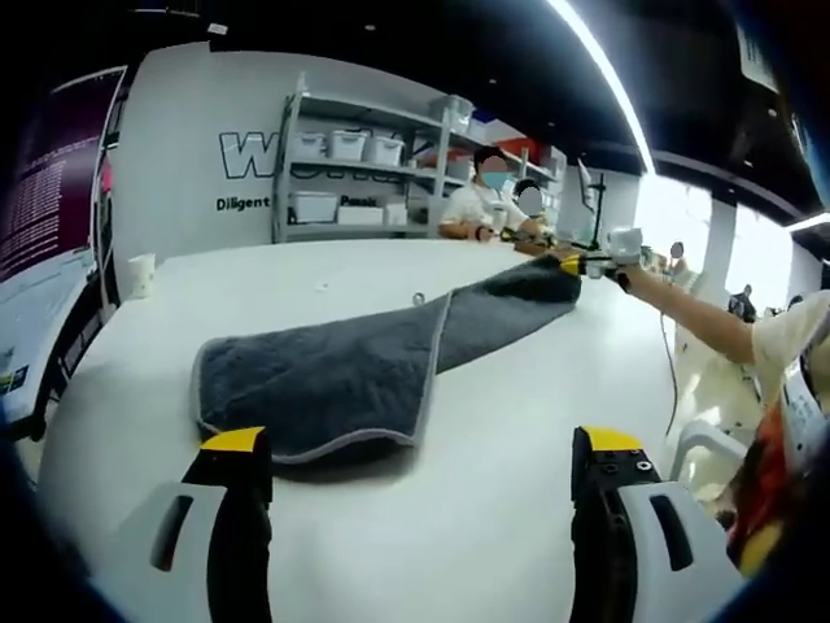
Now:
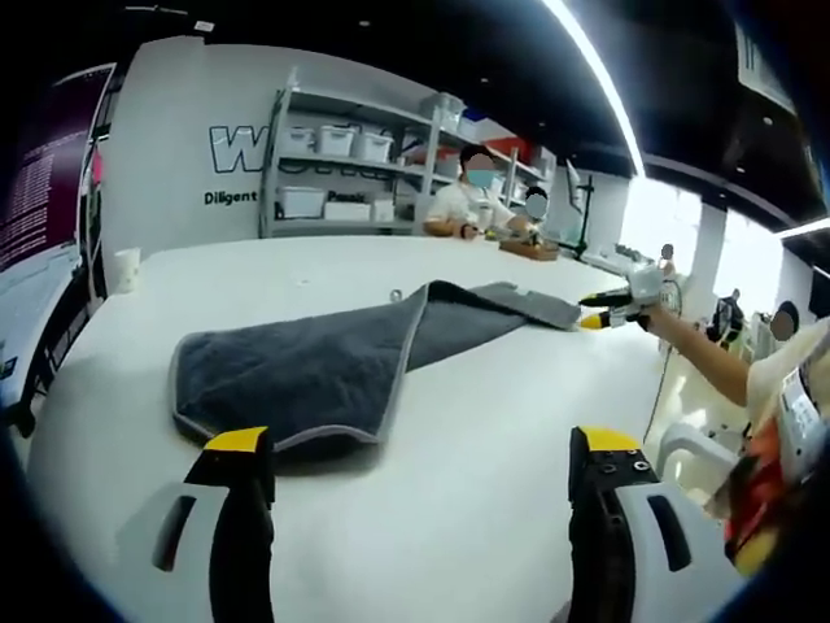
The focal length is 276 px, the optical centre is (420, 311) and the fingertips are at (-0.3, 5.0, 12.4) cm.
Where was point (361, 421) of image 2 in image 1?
[395, 424]
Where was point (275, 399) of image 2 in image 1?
[309, 405]
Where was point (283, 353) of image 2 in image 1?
[309, 358]
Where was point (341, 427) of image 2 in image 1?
[378, 430]
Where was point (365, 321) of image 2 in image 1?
[391, 324]
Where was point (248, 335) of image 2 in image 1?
[273, 340]
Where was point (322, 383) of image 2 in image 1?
[354, 388]
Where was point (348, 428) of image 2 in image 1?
[386, 432]
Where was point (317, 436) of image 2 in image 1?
[355, 441]
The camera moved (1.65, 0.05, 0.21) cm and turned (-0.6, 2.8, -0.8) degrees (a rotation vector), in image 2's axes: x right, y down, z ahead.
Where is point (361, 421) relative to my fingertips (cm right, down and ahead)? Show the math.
Match in image 1: (395, 424)
Lens distortion: too large to triangulate
Depth by eye ≈ 20.8 cm
Right of the camera ≈ -4.8 cm
Down from the camera ≈ 8.9 cm
Offset = (right, down, depth) - fingertips = (-4.8, 8.9, 20.8) - (-0.3, 5.0, 12.4) = (-4.5, 3.9, 8.4) cm
Would the fingertips close on that exact spot? no
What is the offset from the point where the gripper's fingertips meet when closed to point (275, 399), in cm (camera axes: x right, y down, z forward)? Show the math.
Match in image 1: (309, 405)
Lens distortion: too large to triangulate
Depth by eye ≈ 20.6 cm
Right of the camera ≈ -12.6 cm
Down from the camera ≈ 7.6 cm
Offset = (right, down, depth) - fingertips = (-12.6, 7.6, 20.6) - (-0.3, 5.0, 12.4) = (-12.3, 2.6, 8.2) cm
Would the fingertips close on that exact spot? no
